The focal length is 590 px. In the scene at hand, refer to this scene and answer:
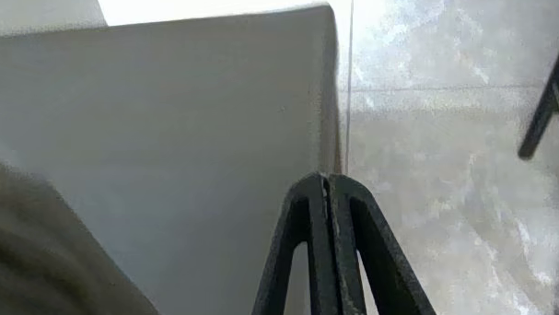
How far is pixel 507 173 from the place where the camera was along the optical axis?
1.086m

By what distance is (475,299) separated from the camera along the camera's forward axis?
2.945ft

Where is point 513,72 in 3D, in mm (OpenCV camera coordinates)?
(501, -180, 1299)

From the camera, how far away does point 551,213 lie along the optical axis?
1.008 meters

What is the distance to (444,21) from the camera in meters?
1.466

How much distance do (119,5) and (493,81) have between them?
3.273ft

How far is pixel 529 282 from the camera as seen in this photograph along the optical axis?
912mm

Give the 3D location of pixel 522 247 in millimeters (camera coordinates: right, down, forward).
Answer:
(397, 148, 961)

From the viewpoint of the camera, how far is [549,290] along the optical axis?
2.944ft

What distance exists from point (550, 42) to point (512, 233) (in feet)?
1.915

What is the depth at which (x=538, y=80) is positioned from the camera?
4.172 feet

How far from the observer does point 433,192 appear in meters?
1.067

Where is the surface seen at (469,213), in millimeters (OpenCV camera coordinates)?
(327, 98, 1023)

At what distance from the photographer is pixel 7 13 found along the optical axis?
91.4 centimetres
